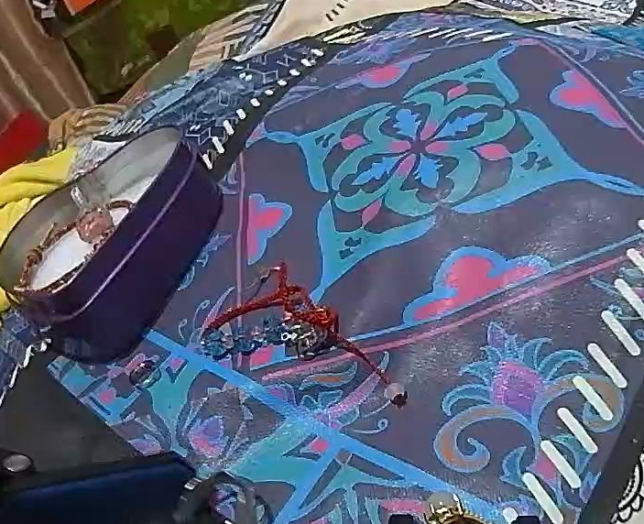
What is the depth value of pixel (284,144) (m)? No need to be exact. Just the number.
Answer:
0.24
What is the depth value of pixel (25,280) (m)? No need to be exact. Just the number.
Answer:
0.22
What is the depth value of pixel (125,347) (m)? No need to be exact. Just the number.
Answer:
0.19
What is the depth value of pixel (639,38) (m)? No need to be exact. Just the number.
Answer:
0.29
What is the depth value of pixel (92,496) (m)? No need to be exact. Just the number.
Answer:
0.12
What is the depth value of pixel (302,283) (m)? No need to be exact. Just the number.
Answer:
0.18
